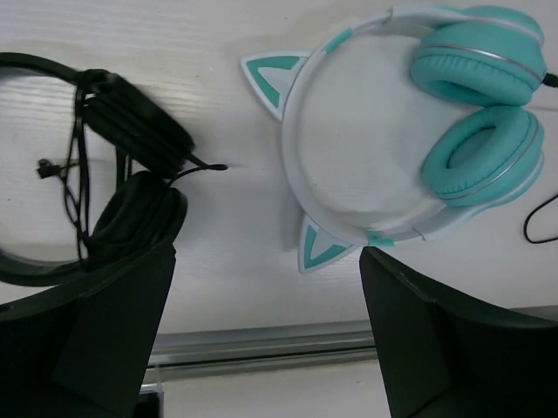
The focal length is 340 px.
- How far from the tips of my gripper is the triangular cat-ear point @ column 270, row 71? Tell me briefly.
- 14.4 centimetres from the fingertips.
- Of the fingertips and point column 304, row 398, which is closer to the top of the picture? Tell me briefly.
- The fingertips are closer to the top edge than point column 304, row 398.
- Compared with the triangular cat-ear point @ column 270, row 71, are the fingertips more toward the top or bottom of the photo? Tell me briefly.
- The fingertips are closer to the bottom edge than the triangular cat-ear point @ column 270, row 71.
